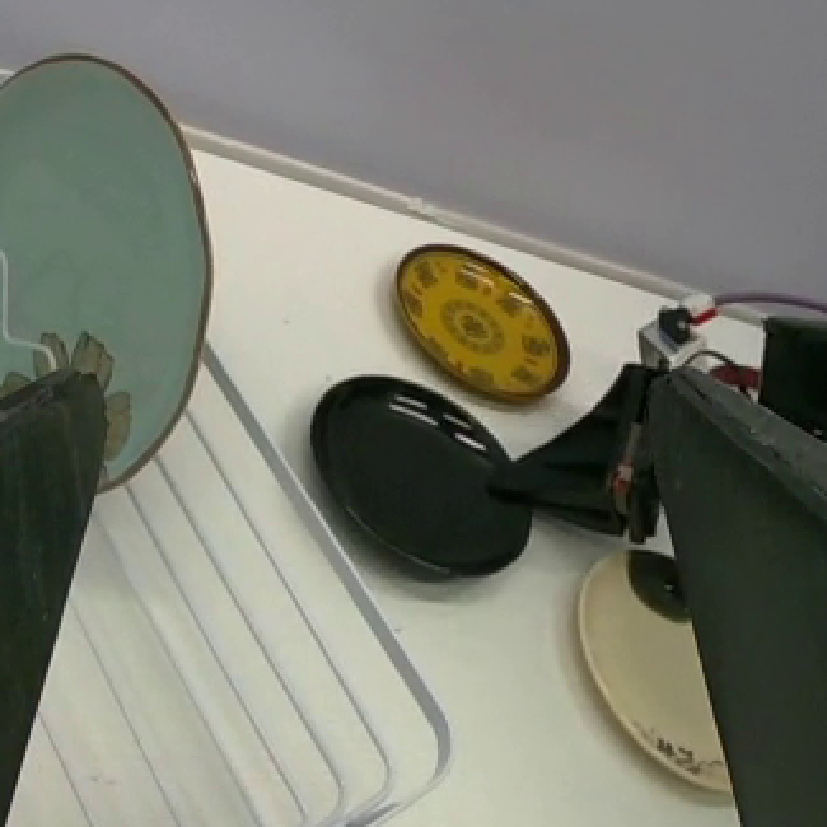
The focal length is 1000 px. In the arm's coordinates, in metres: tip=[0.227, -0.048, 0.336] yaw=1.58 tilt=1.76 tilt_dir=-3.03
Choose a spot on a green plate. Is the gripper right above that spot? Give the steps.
Green plate: pixel (69, 171)
Going straight down, the gripper lands: below the image
Offset right in the image ~ -0.070 m
Offset up in the image ~ 0.265 m
Image right, in the arm's axes = (cos(yaw), sin(yaw)) = (cos(1.58), sin(1.58)) = (-0.009, 1.000)
Image up, in the arm's axes = (-sin(yaw), cos(yaw)) = (-1.000, -0.009)
Move = offset right * image right + offset up * image up = -0.070 * (-0.009, 1.000) + 0.265 * (-1.000, -0.009) = (-0.264, -0.072) m
Target = tip + move = (0.227, -0.048) + (-0.264, -0.072) = (-0.037, -0.120) m
Distance to move = sqrt((-0.264)**2 + (-0.072)**2) = 0.274 m
Lined up (within 0.02 m)? 0.274 >= 0.02, so no
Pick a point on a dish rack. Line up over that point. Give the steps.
Dish rack: pixel (240, 718)
Going straight down, the gripper lands: below the image
Offset right in the image ~ 0.089 m
Offset up in the image ~ 0.121 m
Image right, in the arm's axes = (cos(yaw), sin(yaw)) = (cos(1.58), sin(1.58)) = (-0.009, 1.000)
Image up, in the arm's axes = (-sin(yaw), cos(yaw)) = (-1.000, -0.009)
Move = offset right * image right + offset up * image up = 0.089 * (-0.009, 1.000) + 0.121 * (-1.000, -0.009) = (-0.122, 0.088) m
Target = tip + move = (0.227, -0.048) + (-0.122, 0.088) = (0.105, 0.040) m
Distance to move = sqrt((-0.122)**2 + 0.088**2) = 0.150 m
Lined up already (within 0.02 m)? 0.150 >= 0.02, so no
